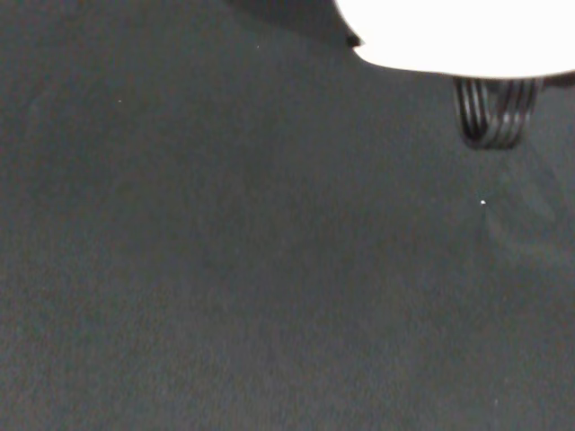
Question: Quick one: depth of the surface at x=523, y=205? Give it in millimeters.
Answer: 280 millimeters

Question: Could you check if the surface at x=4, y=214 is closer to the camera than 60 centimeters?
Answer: yes

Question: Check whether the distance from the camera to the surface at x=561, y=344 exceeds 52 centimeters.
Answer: no

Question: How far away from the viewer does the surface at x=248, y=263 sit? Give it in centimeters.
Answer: 27.6 centimeters

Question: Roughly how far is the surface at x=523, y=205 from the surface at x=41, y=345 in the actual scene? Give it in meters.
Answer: 0.249 meters

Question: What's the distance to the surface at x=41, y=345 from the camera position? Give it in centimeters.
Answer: 27.1 centimeters

